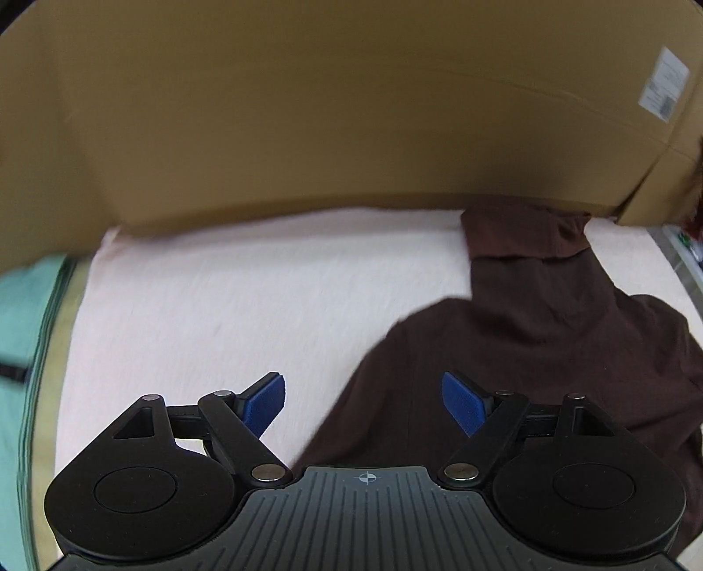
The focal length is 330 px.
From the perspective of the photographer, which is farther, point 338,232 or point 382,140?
point 338,232

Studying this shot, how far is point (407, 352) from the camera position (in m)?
0.266

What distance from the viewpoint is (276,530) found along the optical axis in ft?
0.148

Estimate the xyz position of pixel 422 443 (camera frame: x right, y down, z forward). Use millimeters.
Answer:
(42, 105, 225)

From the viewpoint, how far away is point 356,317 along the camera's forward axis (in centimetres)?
29.3

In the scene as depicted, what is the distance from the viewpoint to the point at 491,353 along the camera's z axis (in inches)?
10.55

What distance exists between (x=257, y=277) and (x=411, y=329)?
0.513ft

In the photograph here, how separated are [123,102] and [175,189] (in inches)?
4.57

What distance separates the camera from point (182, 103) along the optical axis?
0.745ft

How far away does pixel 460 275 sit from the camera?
1.070 feet

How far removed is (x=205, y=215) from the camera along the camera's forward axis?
324 millimetres

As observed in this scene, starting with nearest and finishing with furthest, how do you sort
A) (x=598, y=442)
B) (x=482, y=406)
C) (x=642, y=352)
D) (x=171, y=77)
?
(x=598, y=442), (x=482, y=406), (x=171, y=77), (x=642, y=352)

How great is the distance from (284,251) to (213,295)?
3.41 inches

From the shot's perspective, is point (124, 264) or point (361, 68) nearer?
point (361, 68)

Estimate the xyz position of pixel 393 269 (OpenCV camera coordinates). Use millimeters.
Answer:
(28, -33, 326)

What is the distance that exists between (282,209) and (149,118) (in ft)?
0.589

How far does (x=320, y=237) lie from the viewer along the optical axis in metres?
0.344
